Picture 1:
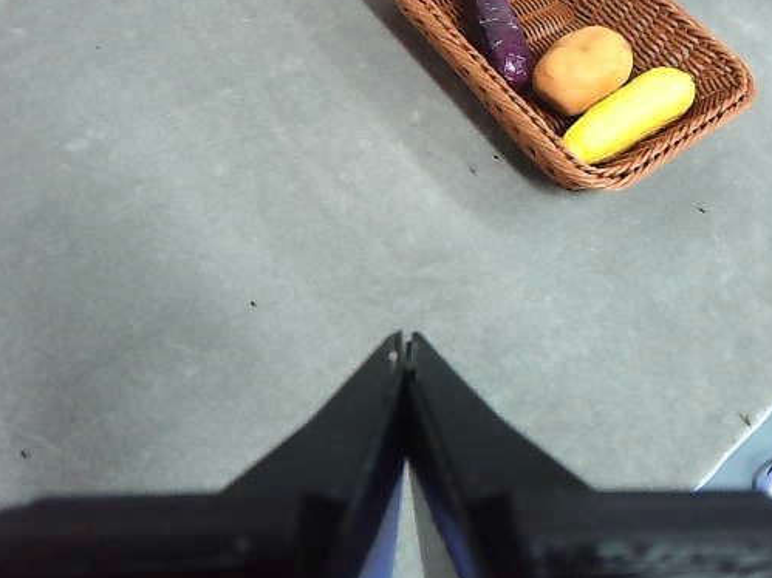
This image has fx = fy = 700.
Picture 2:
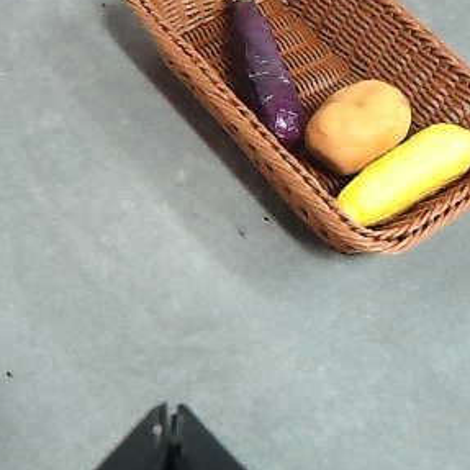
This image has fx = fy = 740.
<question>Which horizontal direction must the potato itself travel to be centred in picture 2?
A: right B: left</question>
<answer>B</answer>
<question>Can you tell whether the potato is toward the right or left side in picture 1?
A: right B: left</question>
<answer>A</answer>
